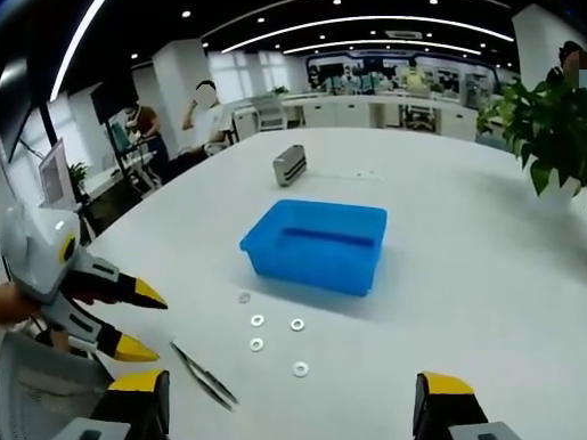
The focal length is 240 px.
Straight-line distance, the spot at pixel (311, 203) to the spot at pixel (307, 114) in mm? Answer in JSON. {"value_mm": 2666}
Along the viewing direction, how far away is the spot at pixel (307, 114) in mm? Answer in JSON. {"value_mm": 2705}
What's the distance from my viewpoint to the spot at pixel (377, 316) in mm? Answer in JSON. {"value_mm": 233}
